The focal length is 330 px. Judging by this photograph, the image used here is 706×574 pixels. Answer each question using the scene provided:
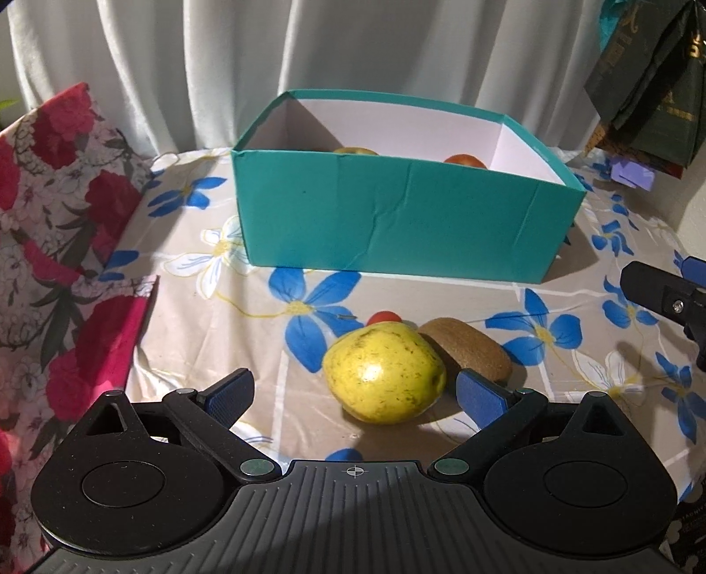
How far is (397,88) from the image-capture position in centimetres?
46.3

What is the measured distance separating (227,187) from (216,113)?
14.7 cm

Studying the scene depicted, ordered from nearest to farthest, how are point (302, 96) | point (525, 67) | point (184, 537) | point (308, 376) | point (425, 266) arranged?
point (184, 537)
point (308, 376)
point (425, 266)
point (302, 96)
point (525, 67)

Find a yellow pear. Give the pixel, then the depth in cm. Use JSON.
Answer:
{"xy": [382, 372], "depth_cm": 16.4}

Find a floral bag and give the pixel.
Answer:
(61,194)

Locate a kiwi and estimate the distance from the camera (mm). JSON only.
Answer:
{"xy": [467, 348], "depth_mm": 197}

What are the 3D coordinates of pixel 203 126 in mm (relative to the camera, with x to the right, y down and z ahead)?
(-230, -254, 425)

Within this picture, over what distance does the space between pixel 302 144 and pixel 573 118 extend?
0.582m

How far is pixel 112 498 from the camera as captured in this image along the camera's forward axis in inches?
1.61

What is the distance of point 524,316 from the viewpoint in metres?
0.265

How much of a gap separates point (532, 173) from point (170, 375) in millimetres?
392

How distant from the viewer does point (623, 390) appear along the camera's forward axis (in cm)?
21.1

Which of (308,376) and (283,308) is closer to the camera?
(308,376)

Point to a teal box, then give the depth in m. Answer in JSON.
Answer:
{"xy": [406, 225], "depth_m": 0.248}

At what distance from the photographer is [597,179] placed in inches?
21.18

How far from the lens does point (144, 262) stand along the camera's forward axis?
280 mm

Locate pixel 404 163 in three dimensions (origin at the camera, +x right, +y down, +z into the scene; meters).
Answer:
(0.035, -0.086, 0.210)

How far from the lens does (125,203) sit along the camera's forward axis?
31.8 cm

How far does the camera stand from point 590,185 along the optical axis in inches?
19.81

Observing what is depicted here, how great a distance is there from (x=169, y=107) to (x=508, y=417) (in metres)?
0.563

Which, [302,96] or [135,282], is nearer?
[135,282]

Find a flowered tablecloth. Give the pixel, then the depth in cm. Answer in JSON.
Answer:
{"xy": [547, 326], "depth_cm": 25.8}

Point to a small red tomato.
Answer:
[385,316]
